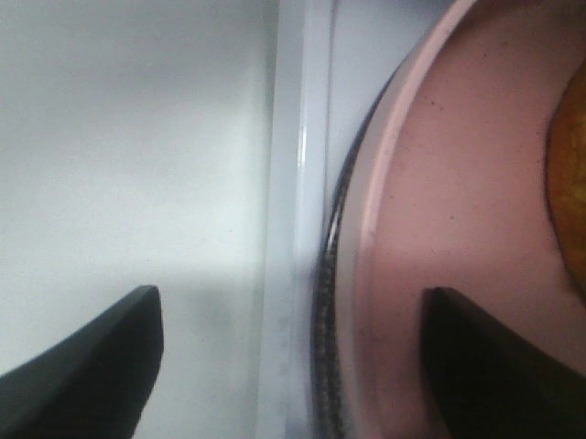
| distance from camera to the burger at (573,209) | 0.13 m |
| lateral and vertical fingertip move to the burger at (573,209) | 0.08 m to the right and 0.03 m up |
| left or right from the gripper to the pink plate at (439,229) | Right |
